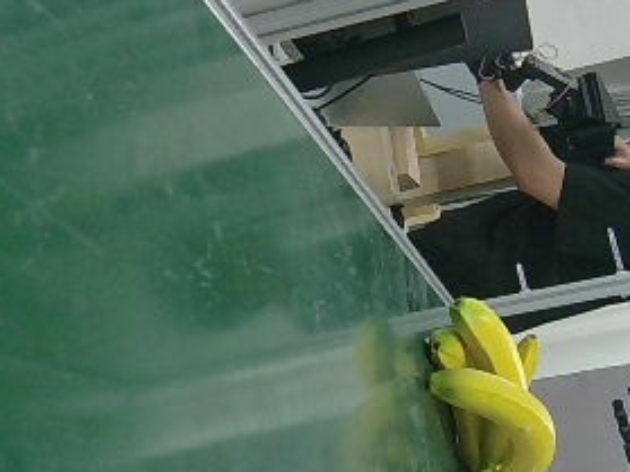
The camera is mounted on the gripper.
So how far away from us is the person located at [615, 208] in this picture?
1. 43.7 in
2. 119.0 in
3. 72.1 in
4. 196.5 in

3

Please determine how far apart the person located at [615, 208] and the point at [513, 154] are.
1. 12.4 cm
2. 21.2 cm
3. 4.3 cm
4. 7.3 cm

2

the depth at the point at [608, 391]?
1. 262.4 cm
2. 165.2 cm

2

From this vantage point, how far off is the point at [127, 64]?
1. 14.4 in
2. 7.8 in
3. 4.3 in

1

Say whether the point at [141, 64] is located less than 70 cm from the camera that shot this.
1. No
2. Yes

2

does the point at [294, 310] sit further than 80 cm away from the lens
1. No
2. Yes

1

